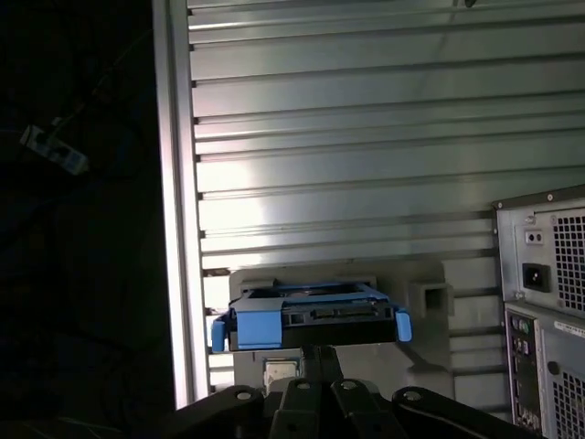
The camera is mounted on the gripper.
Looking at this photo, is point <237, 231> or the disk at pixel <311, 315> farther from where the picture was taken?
point <237, 231>
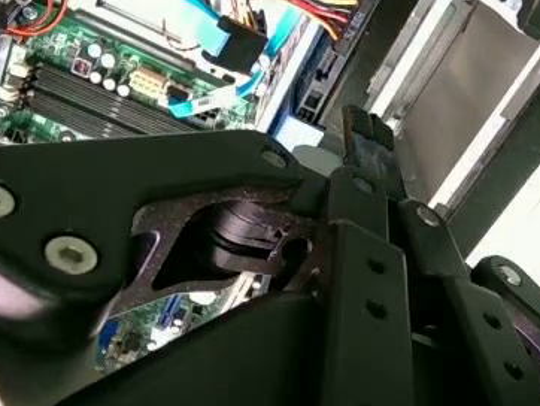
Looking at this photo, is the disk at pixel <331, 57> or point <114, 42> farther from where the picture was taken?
point <114, 42>
